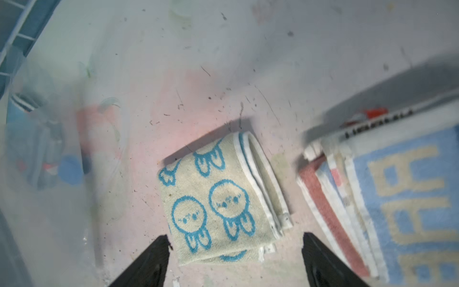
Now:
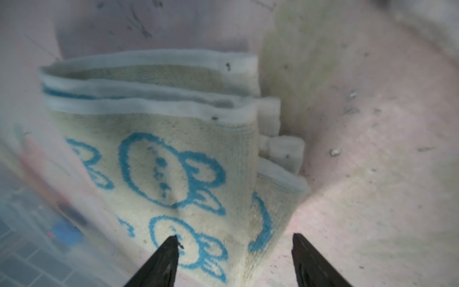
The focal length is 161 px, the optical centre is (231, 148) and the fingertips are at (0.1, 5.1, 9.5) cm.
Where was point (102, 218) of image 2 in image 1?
[109, 177]
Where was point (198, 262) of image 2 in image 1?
[186, 232]
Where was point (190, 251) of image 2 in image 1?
[190, 226]
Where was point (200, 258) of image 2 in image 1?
[190, 233]
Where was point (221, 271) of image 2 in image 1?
[195, 248]
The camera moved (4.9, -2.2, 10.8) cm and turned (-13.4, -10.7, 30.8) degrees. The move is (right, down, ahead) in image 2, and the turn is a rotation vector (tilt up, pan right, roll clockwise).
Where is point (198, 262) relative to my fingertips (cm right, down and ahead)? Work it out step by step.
Match in image 1: (186, 232)
Lens distortion: small
Corrected for the turn = (186, 232) rotated by (13.4, 10.7, -30.8) degrees = (253, 192)
Parallax in y = 192 - 262 = -70 px
Pixels from centre = 192 - 148 = 44 px
Depth = (focal length × move down - pixels from centre × move ahead) / parallax = (161 × (-2.2) - 44 × 10.8) / (-70) = (-354.2 - 475.2) / (-70) = -829.4 / (-70) = 11.8 cm
Right of the camera ≈ -2.5 cm
Down from the camera ≈ 7.8 cm
From the fingertips = (right, down, depth) - fingertips = (-2.5, 7.8, 11.8) - (0.1, 5.1, 9.5) = (-2.6, 2.7, 2.3) cm
Is that point where the fingertips would close? no
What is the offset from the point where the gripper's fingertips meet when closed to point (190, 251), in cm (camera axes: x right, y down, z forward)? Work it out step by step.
Match in image 1: (190, 226)
Lens distortion: small
Corrected for the turn = (190, 226) rotated by (13.4, 10.7, -30.8) degrees = (254, 186)
Parallax in y = 186 - 251 = -65 px
Pixels from centre = 186 - 148 = 38 px
Depth = (focal length × move down - pixels from centre × move ahead) / parallax = (161 × (-2.2) - 38 × 10.8) / (-65) = (-354.2 - 410.4) / (-65) = -764.6 / (-65) = 11.8 cm
Right of the camera ≈ -3.0 cm
Down from the camera ≈ 7.0 cm
From the fingertips = (right, down, depth) - fingertips = (-3.0, 7.0, 11.8) - (0.1, 5.1, 9.5) = (-3.1, 1.9, 2.3) cm
Is that point where the fingertips would close? no
